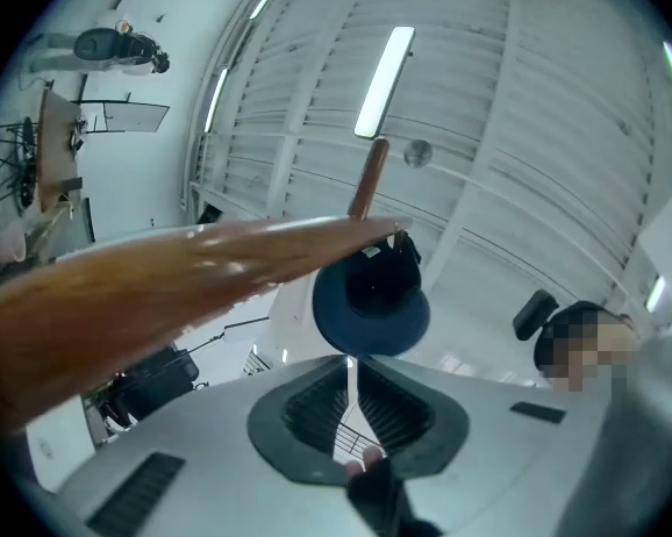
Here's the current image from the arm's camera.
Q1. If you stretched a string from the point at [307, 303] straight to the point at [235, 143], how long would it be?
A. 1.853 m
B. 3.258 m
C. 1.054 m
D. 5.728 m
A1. D. 5.728 m

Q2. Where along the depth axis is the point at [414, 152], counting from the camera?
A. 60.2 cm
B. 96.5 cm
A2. B. 96.5 cm

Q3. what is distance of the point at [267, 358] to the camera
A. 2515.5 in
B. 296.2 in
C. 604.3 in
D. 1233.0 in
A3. B. 296.2 in

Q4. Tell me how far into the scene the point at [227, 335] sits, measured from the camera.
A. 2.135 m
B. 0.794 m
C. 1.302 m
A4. C. 1.302 m

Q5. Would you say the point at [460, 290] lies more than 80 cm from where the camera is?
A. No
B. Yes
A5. B. Yes

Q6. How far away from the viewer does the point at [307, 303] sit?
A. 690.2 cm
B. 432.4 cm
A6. A. 690.2 cm

